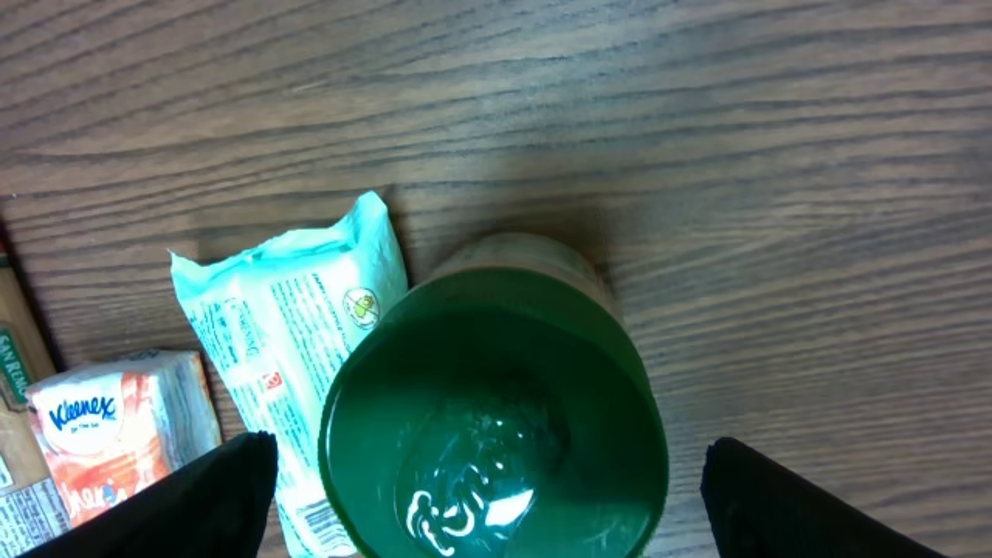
What's the approach-axis offset to the pale blue packet from the fingertips?
Options: 0.065 m | 0.114 m

0.065 m

what correction lines the end effector up with the round green-lidded container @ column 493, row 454? horizontal and vertical
Measure in m.

right by 0.001 m, then up by 0.003 m

Is the pale blue packet left or right of the robot hand?
Options: right | left

left

